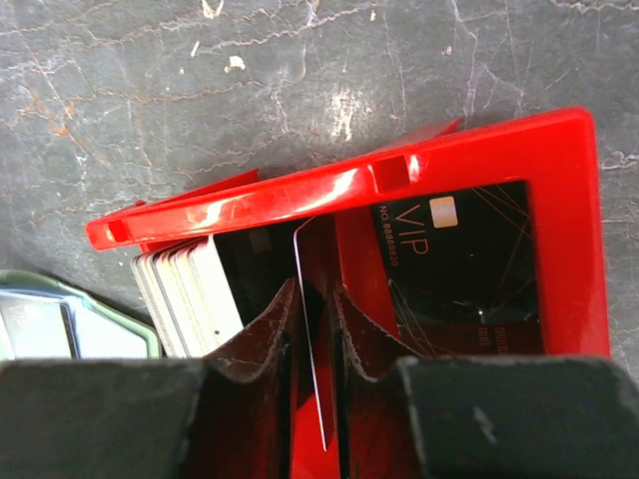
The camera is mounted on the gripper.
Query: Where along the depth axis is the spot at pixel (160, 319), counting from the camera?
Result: The depth is 16.2cm.
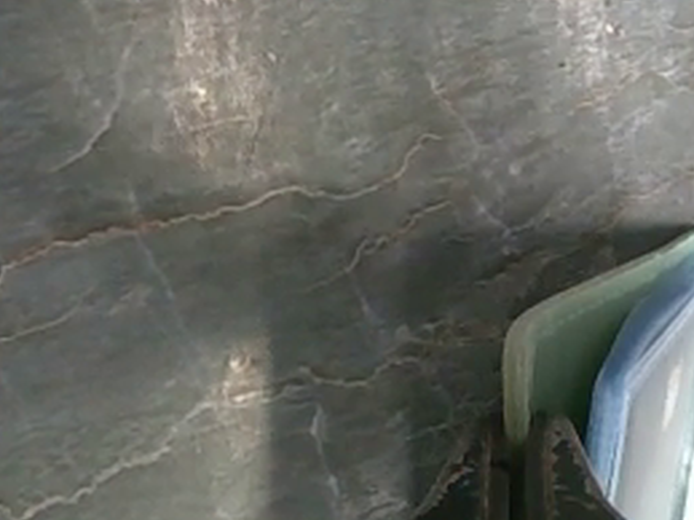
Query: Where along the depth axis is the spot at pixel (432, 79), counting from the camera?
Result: The depth is 16.2cm.
